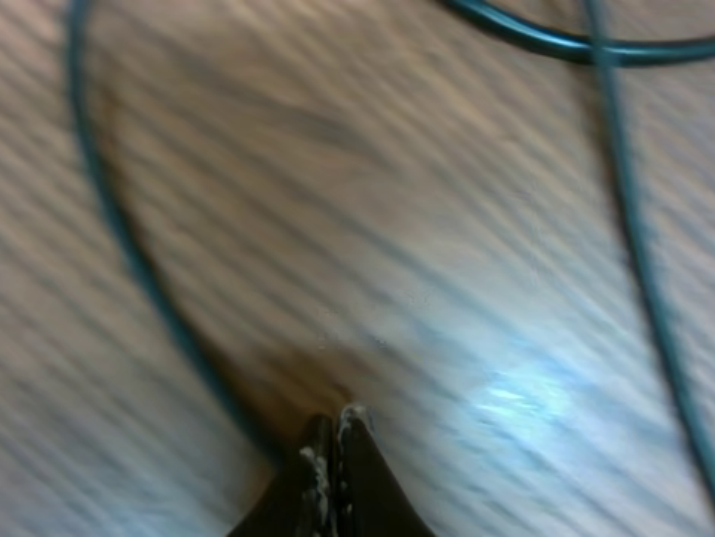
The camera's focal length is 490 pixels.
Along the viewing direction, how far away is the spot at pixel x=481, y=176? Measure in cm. It's about 10.7 cm away.
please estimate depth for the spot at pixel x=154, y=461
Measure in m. Looks like 0.101 m.
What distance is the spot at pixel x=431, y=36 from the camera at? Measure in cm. 10.8 cm, roughly.
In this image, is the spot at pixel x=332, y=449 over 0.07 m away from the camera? Yes
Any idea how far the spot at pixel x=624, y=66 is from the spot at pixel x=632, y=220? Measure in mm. Roughly 35 mm in a straight line.
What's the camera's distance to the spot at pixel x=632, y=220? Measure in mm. Around 108 mm.
